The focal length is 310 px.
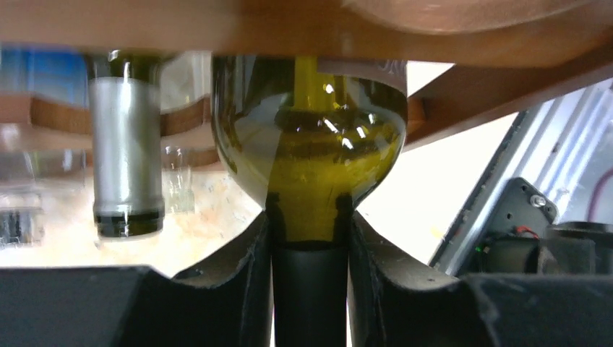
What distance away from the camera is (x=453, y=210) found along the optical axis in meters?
0.34

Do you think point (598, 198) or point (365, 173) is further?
point (598, 198)

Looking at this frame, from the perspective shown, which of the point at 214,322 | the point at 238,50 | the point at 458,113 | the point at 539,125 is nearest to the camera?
the point at 214,322

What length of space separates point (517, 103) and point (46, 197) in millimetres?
339

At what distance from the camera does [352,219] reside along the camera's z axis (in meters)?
0.12

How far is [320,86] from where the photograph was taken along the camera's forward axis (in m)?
0.09

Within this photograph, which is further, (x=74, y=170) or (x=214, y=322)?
(x=74, y=170)

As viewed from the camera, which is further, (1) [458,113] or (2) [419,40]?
(1) [458,113]

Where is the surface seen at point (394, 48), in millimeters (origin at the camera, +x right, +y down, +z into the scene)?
(23, -36, 88)

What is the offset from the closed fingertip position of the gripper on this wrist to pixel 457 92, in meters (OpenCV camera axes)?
(0.077, -0.062, 0.016)

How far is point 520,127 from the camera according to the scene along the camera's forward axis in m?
0.38

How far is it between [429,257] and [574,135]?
25.7cm

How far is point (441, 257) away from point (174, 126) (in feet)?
0.97

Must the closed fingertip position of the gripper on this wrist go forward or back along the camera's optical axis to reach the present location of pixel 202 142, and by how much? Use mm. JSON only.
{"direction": "forward", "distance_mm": 30}

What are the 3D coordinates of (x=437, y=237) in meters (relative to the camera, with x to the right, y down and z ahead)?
(0.135, 0.069, 0.334)

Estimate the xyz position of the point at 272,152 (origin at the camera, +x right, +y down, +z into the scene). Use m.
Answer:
(-0.012, -0.006, 0.096)

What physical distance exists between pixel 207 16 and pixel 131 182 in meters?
0.10

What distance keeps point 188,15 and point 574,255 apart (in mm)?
287

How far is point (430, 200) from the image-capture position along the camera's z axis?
0.34 m

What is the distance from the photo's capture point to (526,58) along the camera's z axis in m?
0.11

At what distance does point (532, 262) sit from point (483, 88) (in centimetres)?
21.2

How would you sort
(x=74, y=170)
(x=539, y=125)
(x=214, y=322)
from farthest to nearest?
(x=539, y=125), (x=74, y=170), (x=214, y=322)

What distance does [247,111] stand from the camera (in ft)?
0.31

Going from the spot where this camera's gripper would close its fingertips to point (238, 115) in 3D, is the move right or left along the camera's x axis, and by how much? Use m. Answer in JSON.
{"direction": "left", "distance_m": 0.023}

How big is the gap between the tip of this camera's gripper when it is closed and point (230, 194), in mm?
162

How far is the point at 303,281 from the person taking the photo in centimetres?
10.5

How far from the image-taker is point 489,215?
1.133 feet
